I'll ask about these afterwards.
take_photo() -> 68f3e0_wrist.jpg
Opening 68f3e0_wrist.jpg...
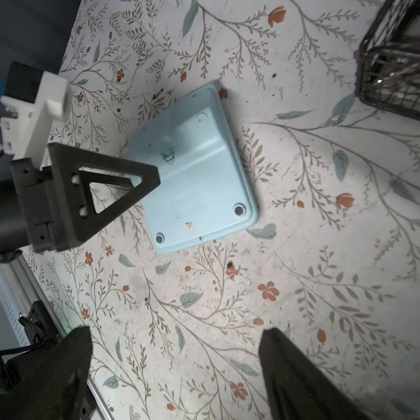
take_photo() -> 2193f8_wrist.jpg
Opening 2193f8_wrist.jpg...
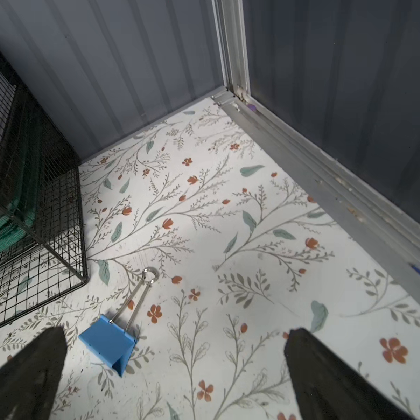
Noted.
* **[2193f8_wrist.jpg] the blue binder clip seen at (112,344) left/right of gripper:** left
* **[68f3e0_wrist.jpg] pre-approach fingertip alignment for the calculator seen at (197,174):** right by 2 cm and up by 1 cm
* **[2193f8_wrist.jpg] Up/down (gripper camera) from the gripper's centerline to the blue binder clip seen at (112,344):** down
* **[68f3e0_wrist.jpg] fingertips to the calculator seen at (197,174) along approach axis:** 16 cm
